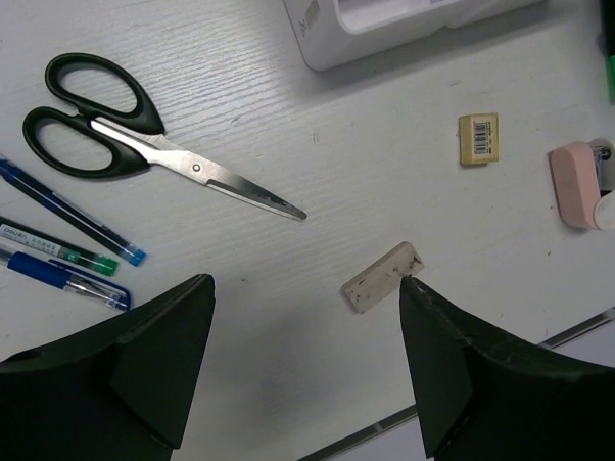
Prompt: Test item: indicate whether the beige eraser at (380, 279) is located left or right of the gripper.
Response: right

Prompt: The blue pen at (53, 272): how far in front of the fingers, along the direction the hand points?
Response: 4.1 cm

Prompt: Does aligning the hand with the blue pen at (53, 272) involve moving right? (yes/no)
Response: no

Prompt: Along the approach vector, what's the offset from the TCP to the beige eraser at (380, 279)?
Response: 6.4 cm

